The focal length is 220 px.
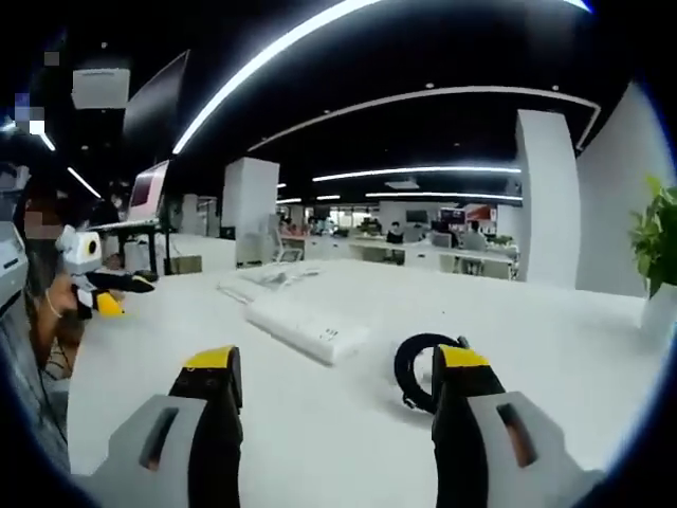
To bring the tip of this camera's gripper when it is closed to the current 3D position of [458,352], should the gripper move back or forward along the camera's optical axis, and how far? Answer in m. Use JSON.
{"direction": "back", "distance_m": 0.030}

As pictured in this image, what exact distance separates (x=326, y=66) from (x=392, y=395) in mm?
2899

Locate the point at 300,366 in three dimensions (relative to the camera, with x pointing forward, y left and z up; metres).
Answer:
(0.250, 0.044, -0.139)

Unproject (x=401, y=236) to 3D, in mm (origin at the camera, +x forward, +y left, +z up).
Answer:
(3201, -956, 262)

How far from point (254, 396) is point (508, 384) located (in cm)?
29.2

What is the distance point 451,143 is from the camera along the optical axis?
3.273m

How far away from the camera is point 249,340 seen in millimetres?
301

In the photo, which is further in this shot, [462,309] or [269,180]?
[269,180]

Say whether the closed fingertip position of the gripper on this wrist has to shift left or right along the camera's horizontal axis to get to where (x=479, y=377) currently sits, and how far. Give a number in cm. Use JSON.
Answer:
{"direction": "right", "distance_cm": 5.0}

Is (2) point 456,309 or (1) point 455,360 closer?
(1) point 455,360

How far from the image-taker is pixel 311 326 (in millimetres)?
305

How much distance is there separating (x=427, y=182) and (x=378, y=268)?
188.59 inches

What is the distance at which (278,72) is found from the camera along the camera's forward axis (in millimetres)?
2023

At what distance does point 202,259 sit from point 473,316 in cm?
221.2

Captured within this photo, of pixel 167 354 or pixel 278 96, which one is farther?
pixel 278 96

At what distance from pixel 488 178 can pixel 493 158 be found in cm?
105.1

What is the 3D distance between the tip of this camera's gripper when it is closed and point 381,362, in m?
0.168

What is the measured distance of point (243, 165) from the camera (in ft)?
14.827

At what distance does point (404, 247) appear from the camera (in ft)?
8.650

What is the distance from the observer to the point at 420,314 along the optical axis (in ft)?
1.420

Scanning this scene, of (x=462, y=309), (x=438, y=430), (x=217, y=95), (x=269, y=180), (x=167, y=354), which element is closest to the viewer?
(x=438, y=430)

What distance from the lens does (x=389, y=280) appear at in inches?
29.56

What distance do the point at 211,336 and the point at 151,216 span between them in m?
0.678

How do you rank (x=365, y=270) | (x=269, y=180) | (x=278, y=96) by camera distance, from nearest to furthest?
(x=365, y=270), (x=278, y=96), (x=269, y=180)

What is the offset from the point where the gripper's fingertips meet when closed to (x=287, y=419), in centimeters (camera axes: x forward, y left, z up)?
(3.1, 5.6, -9.4)

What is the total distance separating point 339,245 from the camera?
3.008m

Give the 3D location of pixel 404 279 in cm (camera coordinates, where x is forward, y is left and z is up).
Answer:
(77.8, -24.5, -9.2)
